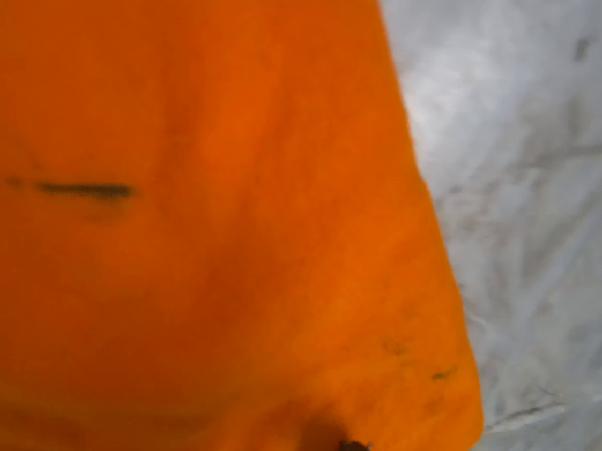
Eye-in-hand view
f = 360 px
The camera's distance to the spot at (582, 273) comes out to eleven centimetres.
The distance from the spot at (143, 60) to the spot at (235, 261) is four centimetres.
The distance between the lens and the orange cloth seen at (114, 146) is five centimetres.
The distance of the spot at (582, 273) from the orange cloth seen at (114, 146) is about twelve centimetres.
